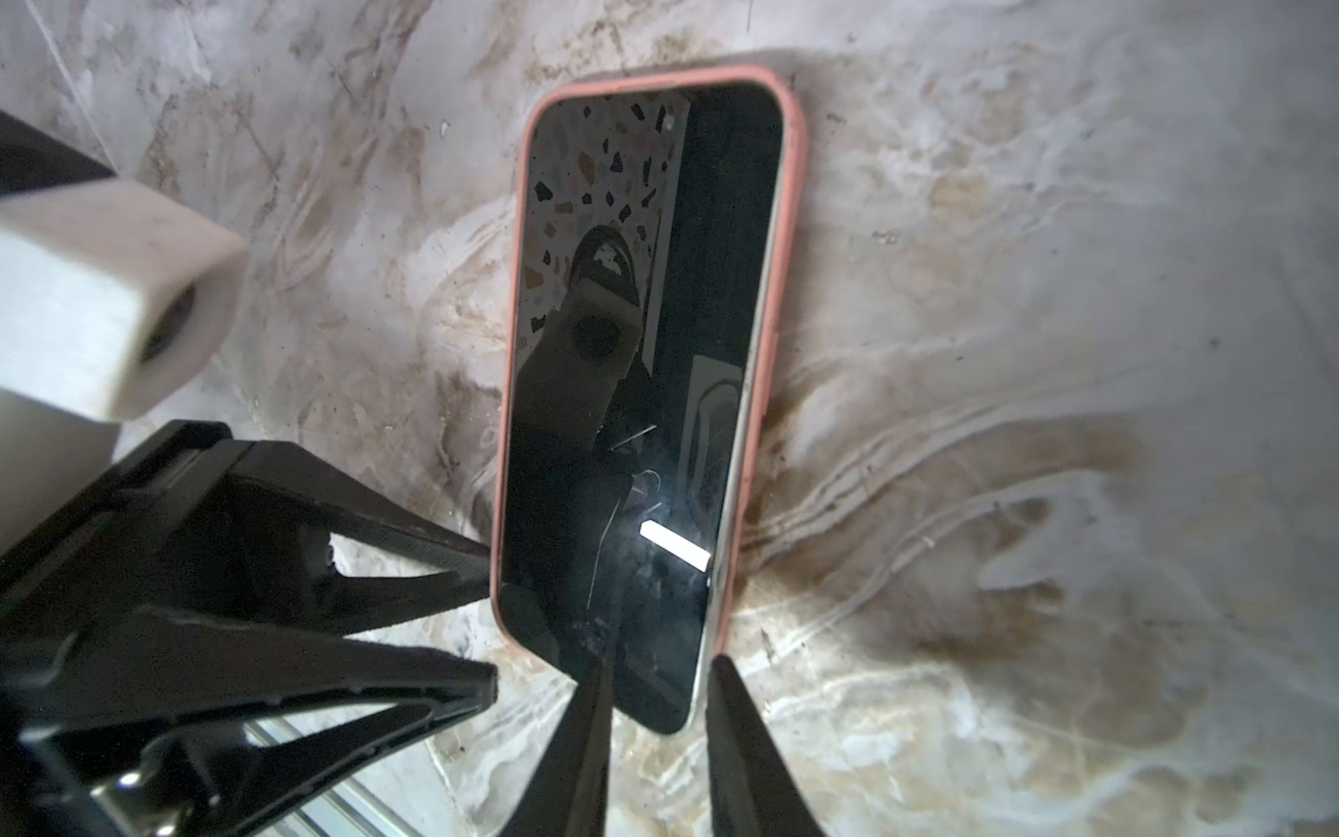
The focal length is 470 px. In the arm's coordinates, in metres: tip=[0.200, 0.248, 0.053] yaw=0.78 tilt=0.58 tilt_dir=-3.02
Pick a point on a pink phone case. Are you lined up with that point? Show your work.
Pink phone case: at (736, 74)
Going straight down, the gripper lands at: (708, 611)
Error right in the image ≈ 0.007 m
Error up in the image ≈ 0.117 m
Image right, in the arm's axes = (cos(yaw), sin(yaw)) = (cos(0.78), sin(0.78)) = (0.711, 0.703)
Image up, in the arm's axes = (-sin(yaw), cos(yaw)) = (-0.703, 0.711)
Move = error right × image right + error up × image up = 0.007 × (0.711, 0.703) + 0.117 × (-0.703, 0.711) = (-0.077, 0.088) m
New position = tip + move = (0.200, 0.248) + (-0.077, 0.088) = (0.123, 0.336) m
Distance to move = √((-0.077)² + 0.088²) = 0.117 m
Lined up (within 0.02 m)? 0.117 ≥ 0.02, so no
